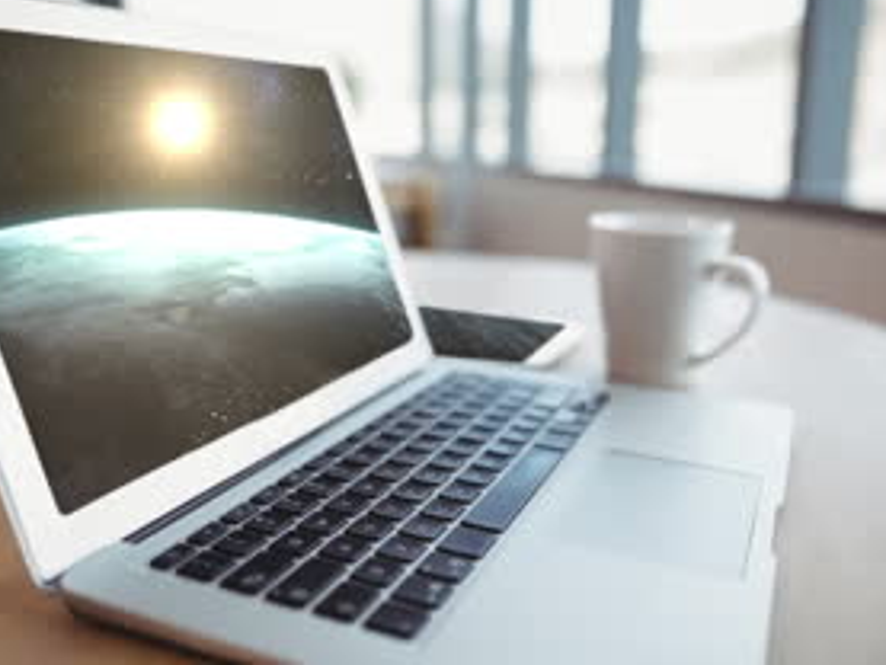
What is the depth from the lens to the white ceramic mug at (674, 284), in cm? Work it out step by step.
Edge pixels: (598, 294), (770, 294)
Real span across the view ≈ 14.2 cm
Span in pixels = 770 - 598 = 172 px
Focal length ≈ 740 px
Distance = focal length × real span / span in pixels = 740 × 14.2 / 172 = 61.1 cm
